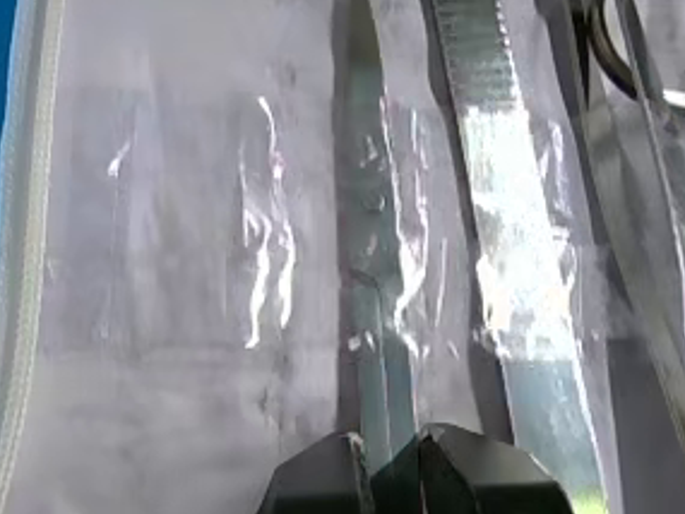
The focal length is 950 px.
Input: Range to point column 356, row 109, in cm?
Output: ~13.0 centimeters
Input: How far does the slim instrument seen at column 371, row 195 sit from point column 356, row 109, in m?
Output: ~0.014 meters
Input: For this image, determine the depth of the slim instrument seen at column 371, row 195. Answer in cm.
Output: ~12.4 centimeters
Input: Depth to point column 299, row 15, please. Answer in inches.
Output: ~5.4 inches
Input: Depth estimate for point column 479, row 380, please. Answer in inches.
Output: ~4.5 inches
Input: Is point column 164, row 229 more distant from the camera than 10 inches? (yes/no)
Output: No
